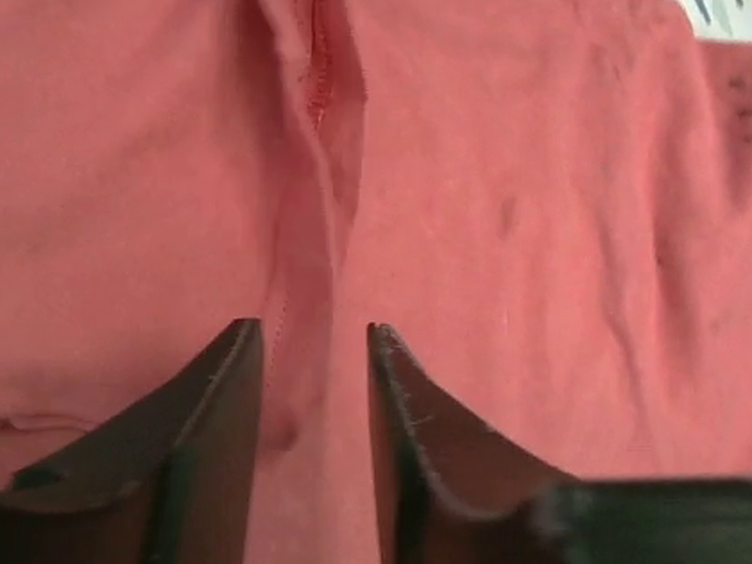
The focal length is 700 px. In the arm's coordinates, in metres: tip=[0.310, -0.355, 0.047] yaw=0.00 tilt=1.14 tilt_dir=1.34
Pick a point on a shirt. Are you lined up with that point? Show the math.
Shirt: at (36, 54)
Spot straight below the gripper: (253, 346)
Error right in the image ≈ -0.058 m
Error up in the image ≈ 0.068 m
Image right, in the arm's axes = (cos(yaw), sin(yaw)) = (cos(0.00), sin(0.00)) = (1.000, 0.000)
Image up, in the arm's axes = (-sin(yaw), cos(yaw)) = (0.000, 1.000)
Move = error right × image right + error up × image up = -0.058 × (1.000, 0.000) + 0.068 × (0.000, 1.000) = (-0.058, 0.068) m
New position = tip + move = (0.310, -0.355) + (-0.058, 0.068) = (0.252, -0.287) m
Length of the move = √((-0.058)² + 0.068²) = 0.089 m
Lined up (within 0.02 m)? 0.089 ≥ 0.02, so no
